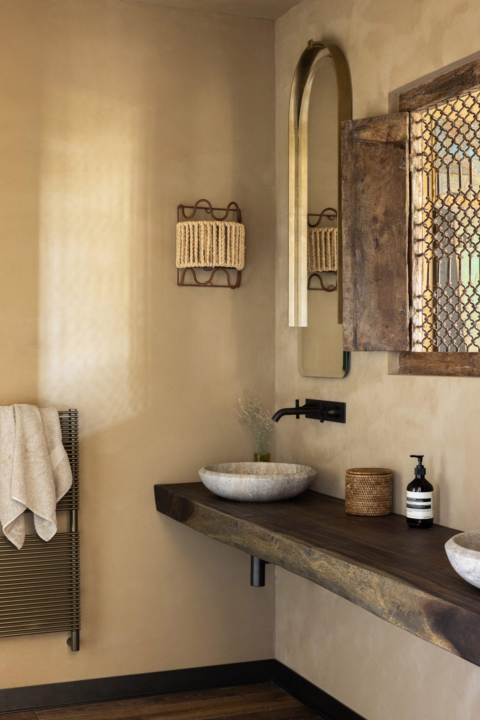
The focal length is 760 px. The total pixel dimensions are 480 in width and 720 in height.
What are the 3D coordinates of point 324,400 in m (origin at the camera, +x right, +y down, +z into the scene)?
(0.32, 0.15, 2.90)

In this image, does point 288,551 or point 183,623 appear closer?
point 288,551

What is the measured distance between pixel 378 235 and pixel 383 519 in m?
0.87

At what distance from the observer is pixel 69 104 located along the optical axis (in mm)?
2953

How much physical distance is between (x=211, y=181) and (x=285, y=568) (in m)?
1.73

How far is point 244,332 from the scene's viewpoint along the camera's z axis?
325 cm

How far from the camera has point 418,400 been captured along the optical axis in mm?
2342

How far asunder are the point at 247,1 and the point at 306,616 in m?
2.46

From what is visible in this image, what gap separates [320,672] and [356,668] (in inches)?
10.6

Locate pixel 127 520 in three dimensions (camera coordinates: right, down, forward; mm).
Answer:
(-445, 635, 3031)

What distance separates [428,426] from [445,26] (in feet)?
3.82

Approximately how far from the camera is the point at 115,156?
3.02 meters

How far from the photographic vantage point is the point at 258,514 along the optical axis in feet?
7.90

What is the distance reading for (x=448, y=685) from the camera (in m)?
2.17

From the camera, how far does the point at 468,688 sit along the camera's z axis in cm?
210

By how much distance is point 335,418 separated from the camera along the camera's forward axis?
279 cm

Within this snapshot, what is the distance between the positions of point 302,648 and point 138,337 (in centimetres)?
139

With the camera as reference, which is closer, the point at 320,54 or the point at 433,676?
the point at 433,676

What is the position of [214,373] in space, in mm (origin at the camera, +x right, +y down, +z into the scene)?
(-108, 58, 3189)

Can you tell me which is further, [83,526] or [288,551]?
[83,526]

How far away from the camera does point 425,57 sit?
229 cm

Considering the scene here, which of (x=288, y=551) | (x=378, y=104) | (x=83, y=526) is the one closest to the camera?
(x=288, y=551)

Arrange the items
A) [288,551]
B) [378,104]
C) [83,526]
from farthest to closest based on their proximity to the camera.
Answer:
1. [83,526]
2. [378,104]
3. [288,551]
